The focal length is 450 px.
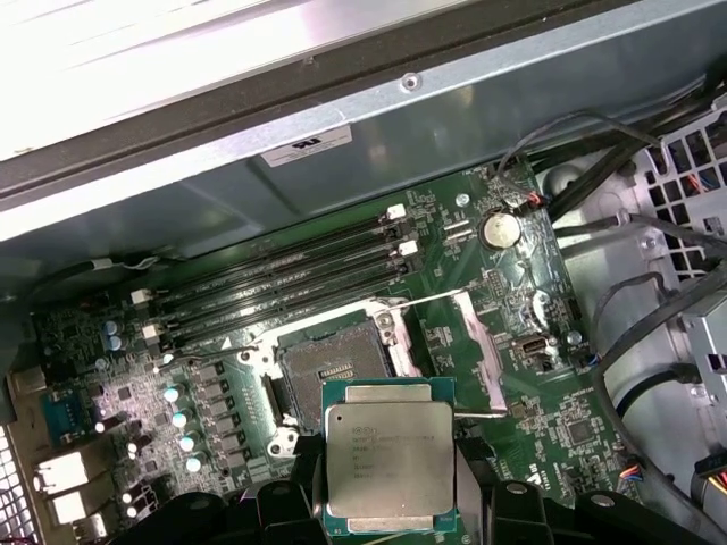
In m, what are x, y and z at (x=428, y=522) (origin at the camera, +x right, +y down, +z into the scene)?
(0.021, 0.079, 0.145)

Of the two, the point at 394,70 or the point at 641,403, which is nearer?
the point at 394,70

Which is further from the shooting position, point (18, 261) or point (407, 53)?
point (18, 261)

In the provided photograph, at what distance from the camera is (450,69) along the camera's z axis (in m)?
0.110

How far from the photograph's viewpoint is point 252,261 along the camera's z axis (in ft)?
0.847

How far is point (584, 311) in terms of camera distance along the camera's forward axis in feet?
0.876

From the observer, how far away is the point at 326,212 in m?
0.258

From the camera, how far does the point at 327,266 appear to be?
0.843 ft

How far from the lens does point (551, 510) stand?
104mm

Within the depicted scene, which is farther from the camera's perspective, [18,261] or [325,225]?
[325,225]

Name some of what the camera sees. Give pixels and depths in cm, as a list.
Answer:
- cpu (391, 455): 14.4 cm

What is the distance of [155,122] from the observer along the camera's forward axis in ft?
0.364

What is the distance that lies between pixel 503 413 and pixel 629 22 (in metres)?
0.200

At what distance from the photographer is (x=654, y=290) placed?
26.6cm

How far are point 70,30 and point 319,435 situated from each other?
0.305 m

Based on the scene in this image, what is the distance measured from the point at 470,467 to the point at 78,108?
309mm

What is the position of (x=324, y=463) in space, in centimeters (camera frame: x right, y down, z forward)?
(-1.3, 5.9, 14.3)

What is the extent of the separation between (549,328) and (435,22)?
7.62 inches
